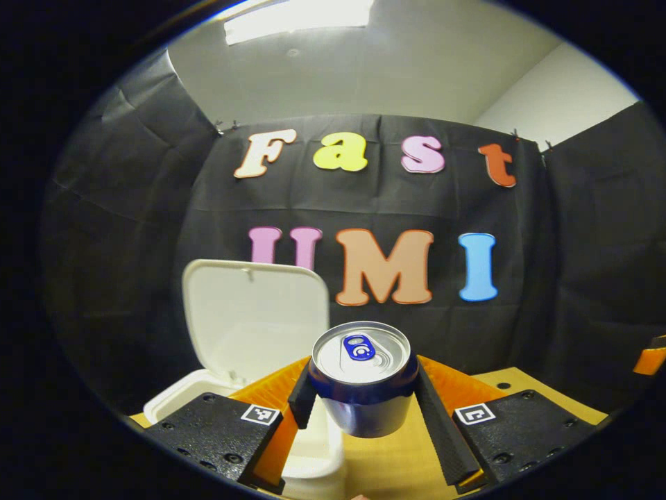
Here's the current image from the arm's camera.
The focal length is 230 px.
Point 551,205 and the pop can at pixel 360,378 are 42.4 inches apart.
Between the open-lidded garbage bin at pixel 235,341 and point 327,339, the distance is 7.5 inches.
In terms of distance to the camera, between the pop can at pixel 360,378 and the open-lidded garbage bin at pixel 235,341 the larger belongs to the open-lidded garbage bin.
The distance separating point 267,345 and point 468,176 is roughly 35.9 inches.
